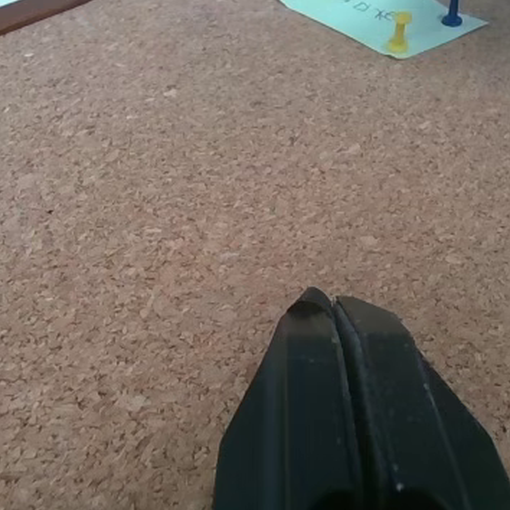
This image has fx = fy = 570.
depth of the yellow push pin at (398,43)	197 mm
